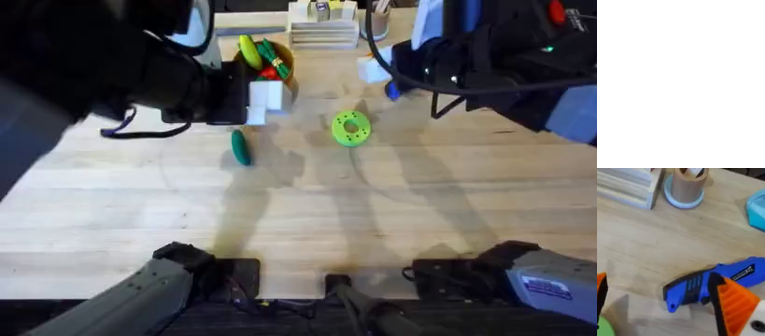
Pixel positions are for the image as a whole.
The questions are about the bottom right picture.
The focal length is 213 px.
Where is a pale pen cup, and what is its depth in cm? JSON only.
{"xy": [685, 188], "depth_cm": 36.8}
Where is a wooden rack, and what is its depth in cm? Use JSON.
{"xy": [610, 182], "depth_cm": 38.3}
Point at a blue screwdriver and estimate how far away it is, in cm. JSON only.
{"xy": [761, 270], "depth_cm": 33.8}
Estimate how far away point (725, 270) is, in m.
0.331
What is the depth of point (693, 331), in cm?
34.2
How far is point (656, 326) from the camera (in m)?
0.336
